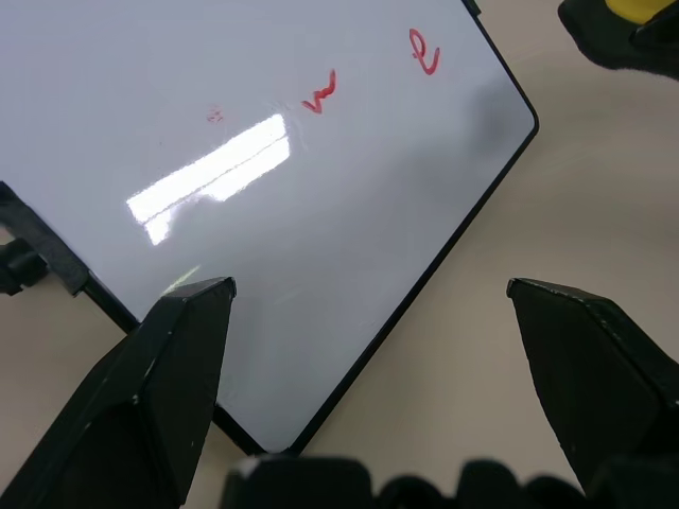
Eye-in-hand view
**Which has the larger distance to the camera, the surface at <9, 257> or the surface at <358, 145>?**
Looks like the surface at <358, 145>.

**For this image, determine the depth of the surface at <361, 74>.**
Depth: 197 mm.

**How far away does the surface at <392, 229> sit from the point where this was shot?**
I'd say 188 mm.

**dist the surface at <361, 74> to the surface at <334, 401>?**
Roughly 147 mm.

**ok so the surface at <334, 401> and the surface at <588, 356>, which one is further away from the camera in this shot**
The surface at <334, 401>, I'd say.

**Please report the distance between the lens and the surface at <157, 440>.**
Somewhere near 61 mm.

